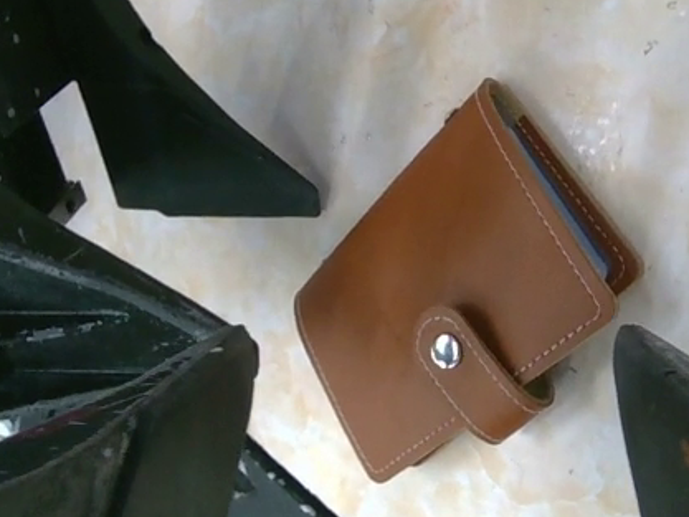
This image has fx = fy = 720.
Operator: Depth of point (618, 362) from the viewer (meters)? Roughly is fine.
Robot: 0.14 meters
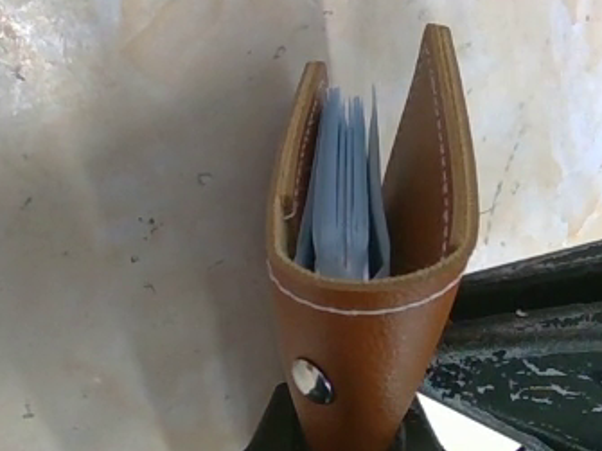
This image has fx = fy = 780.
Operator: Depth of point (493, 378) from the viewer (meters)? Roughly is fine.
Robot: 0.13 meters
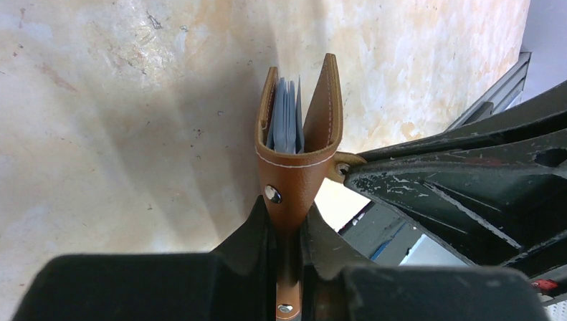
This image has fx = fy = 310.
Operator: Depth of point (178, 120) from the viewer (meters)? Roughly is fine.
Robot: 0.13 meters
